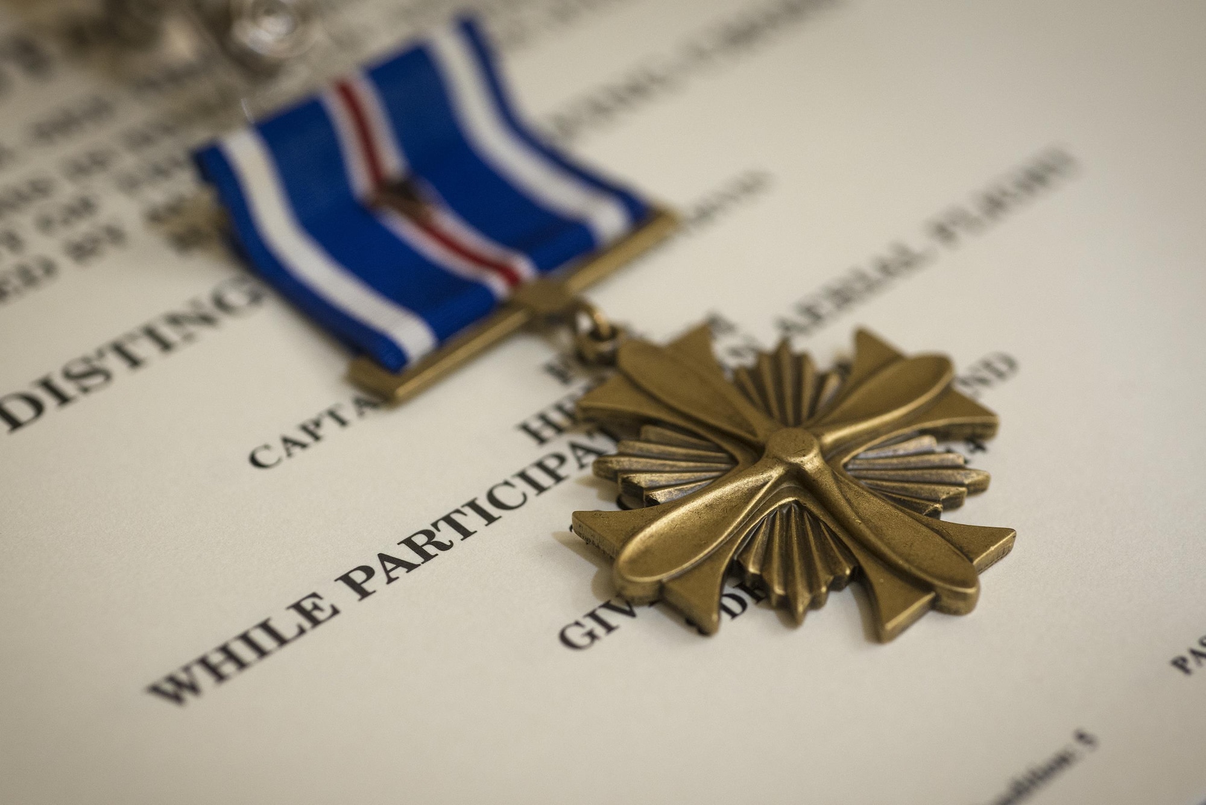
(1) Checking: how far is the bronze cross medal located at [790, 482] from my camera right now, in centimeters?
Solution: Around 17.0 centimeters
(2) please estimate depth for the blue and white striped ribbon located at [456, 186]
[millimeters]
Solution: Around 207 millimeters
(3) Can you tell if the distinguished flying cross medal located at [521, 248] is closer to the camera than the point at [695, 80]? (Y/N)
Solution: Y
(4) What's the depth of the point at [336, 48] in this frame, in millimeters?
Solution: Around 233 millimeters
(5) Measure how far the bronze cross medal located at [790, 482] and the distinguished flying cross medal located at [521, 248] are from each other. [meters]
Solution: Around 0.045 meters
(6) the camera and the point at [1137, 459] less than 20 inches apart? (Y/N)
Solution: Y
